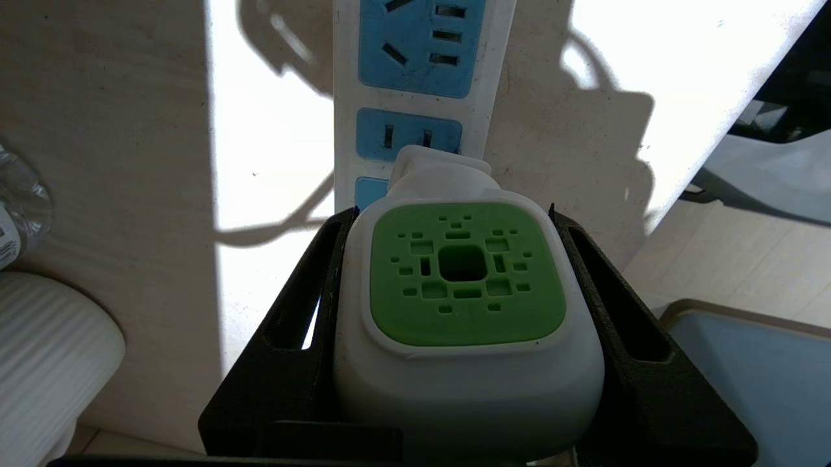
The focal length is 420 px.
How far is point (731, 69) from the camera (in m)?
0.161
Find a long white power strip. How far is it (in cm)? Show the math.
Location: (416, 85)
Edges: (334, 105), (493, 105)
Apparent span = 493 - 334 = 159 px
Physical span: about 5.5 cm
Depth = focal length * physical span / apparent span = 420 * 5.5 / 159 = 14.5 cm
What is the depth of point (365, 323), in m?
0.074
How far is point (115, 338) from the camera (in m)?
0.273
